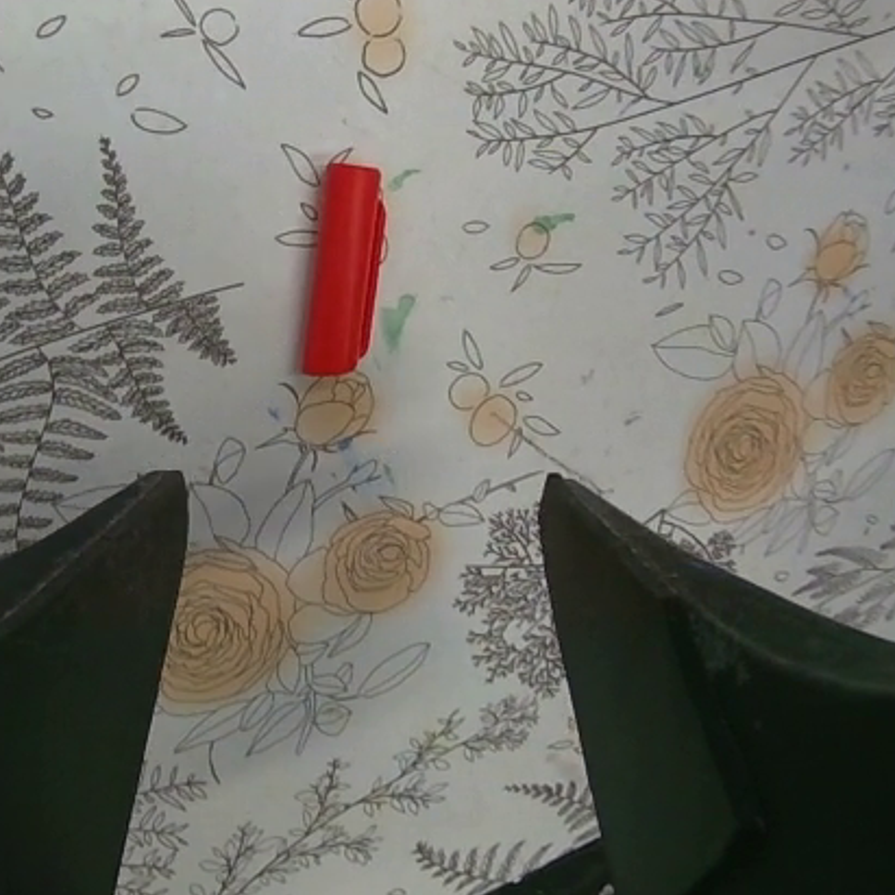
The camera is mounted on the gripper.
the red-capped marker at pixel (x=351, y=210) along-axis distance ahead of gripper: 5.2 centimetres.
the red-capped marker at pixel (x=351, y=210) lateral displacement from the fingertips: 0.3 centimetres to the left.
